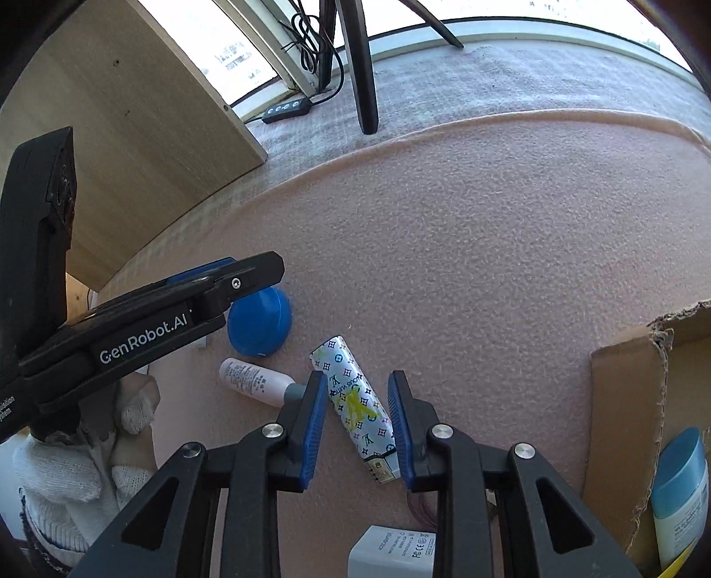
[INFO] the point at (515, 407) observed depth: 4.2 inches.
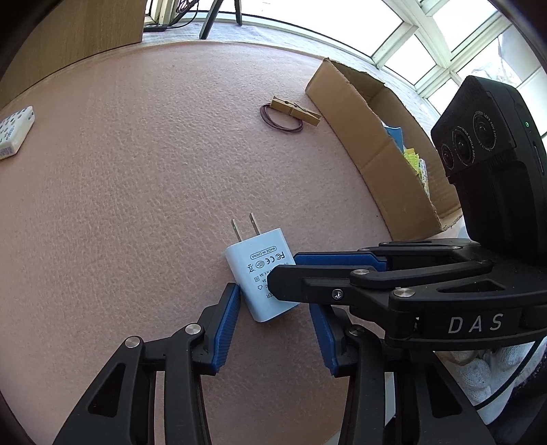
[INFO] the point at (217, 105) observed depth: 7.2 inches.
